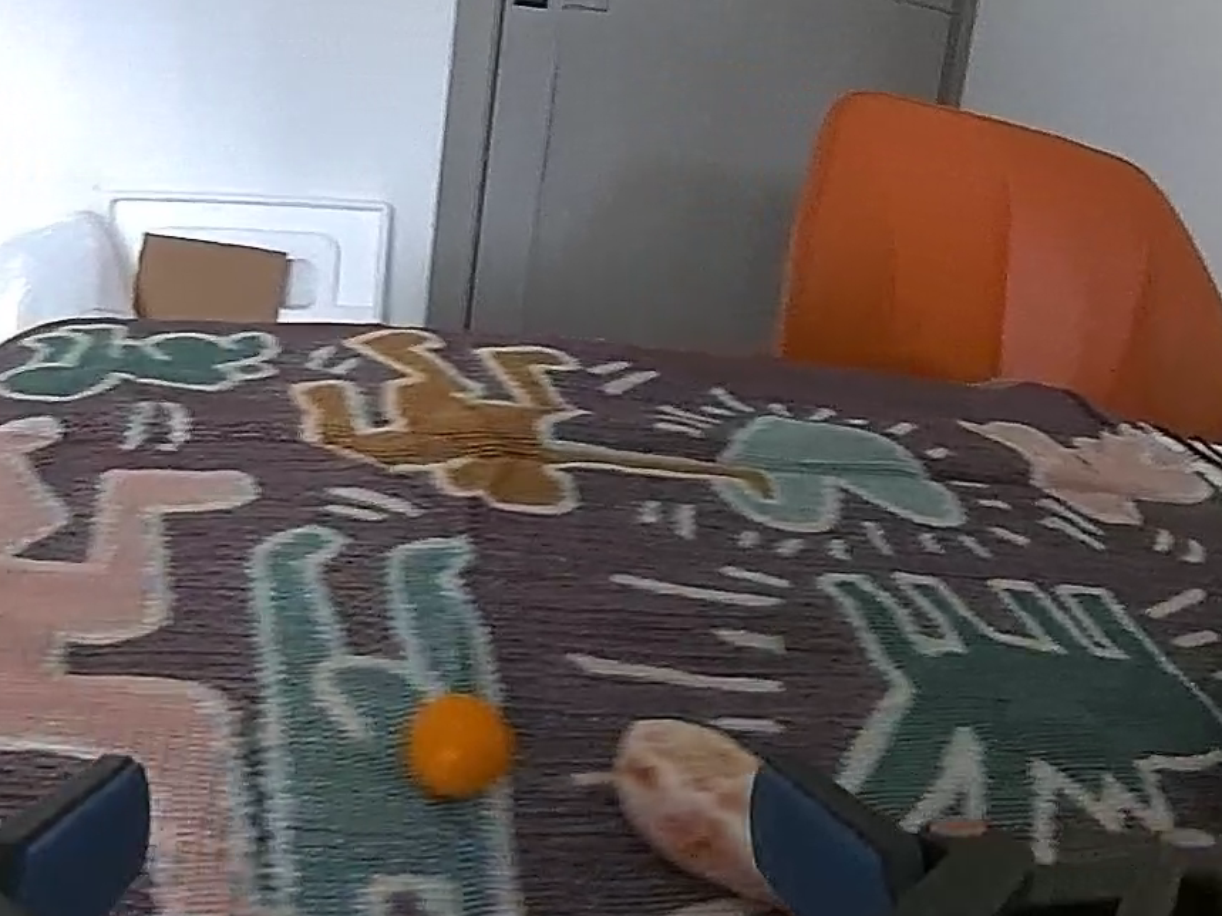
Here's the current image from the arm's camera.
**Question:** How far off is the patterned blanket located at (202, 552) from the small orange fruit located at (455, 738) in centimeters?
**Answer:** 12.9 centimeters

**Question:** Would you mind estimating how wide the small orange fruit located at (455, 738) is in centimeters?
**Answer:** 2.6 centimeters

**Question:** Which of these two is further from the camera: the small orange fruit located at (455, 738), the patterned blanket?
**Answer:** The patterned blanket

